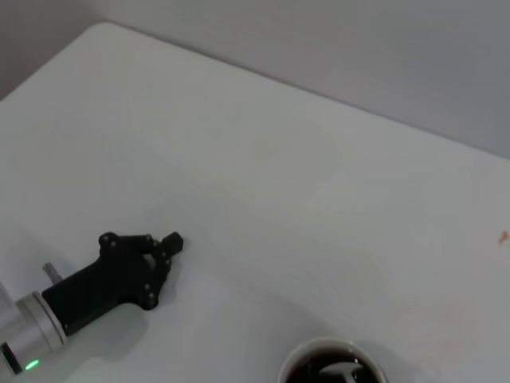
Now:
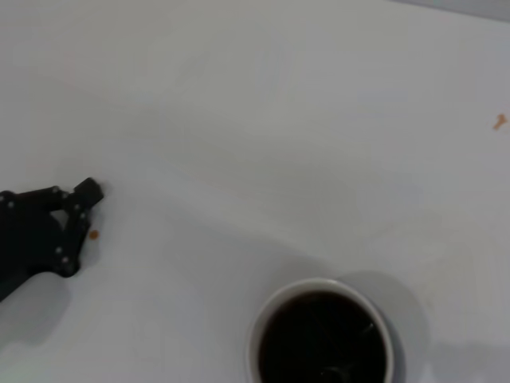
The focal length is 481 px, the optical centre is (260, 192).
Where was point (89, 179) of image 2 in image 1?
[175, 233]
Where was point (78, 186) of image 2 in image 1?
[166, 237]
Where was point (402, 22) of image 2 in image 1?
[434, 147]
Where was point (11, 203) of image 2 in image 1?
[113, 243]
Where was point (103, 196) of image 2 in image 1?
[181, 249]
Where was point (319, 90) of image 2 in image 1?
[363, 190]
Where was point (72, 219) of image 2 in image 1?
[159, 263]
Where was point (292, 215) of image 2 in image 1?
[333, 286]
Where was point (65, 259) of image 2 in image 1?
[151, 295]
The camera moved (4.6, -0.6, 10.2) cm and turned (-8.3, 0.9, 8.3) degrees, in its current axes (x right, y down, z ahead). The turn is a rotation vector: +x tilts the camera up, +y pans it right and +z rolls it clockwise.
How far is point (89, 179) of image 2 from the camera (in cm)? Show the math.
Match in image 1: (175, 233)
Lens distortion: small
With the camera's turn undone = (175, 233) rotated by (8.3, -0.9, -8.3) degrees = (169, 176)
Disparity in x = 169 − 89 = 80 px
Pixels from centre = 169 − 260 = -91 px
Depth = (focal length × move right − pixels from centre × move ahead) ÷ disparity = (481 × 4.6 − (-91) × 10.2) ÷ 80 = (2212.6 − (-928.2)) ÷ 80 = 3140.8 ÷ 80 = 39.3 cm
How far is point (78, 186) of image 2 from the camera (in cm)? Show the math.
Match in image 1: (166, 237)
Lens distortion: small
With the camera's turn undone = (166, 237) rotated by (8.3, -0.9, -8.3) degrees = (161, 181)
Disparity in x = 161 − 78 = 83 px
Pixels from centre = 161 − 260 = -99 px
Depth = (focal length × move right − pixels from centre × move ahead) ÷ disparity = (481 × 4.6 − (-99) × 10.2) ÷ 83 = (2212.6 − (-1009.8)) ÷ 83 = 3222.4 ÷ 83 = 38.8 cm
